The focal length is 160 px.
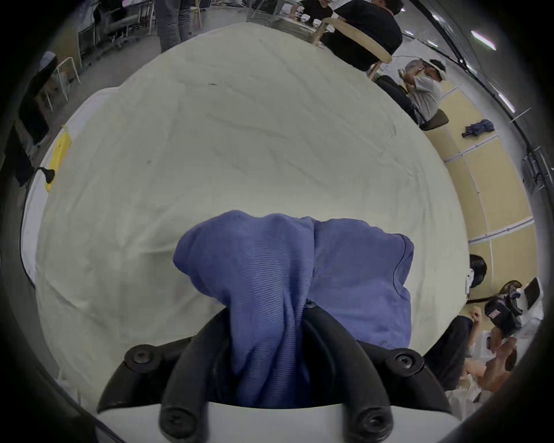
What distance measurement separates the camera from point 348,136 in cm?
22.5

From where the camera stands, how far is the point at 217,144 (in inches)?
5.35

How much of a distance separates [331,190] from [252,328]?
6.16 inches

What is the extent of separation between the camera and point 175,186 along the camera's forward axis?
0.369ft

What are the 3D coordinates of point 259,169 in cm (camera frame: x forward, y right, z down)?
(14.6, -1.6, -4.9)

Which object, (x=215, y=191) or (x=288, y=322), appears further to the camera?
(x=215, y=191)

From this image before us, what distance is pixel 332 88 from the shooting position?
0.269 meters

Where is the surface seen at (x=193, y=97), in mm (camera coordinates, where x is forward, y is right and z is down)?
(138, -97, -146)

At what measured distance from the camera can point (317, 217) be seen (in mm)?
156

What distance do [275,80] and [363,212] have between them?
0.243 meters

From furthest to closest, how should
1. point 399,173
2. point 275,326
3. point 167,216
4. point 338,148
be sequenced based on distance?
point 399,173 > point 338,148 > point 167,216 > point 275,326

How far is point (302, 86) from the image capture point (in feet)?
0.733

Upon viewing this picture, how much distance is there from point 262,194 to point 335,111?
229 mm

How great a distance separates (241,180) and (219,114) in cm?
8.7

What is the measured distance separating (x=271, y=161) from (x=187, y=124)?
9.5cm

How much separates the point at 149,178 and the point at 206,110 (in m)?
0.096

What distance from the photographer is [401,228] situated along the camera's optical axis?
0.223 metres

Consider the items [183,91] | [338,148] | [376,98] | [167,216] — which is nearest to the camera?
[167,216]

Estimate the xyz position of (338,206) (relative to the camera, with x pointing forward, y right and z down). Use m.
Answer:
(0.172, 0.067, -0.017)

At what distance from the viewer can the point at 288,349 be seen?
0.061 m

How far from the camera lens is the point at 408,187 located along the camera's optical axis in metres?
0.275

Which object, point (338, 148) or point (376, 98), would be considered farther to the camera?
point (376, 98)
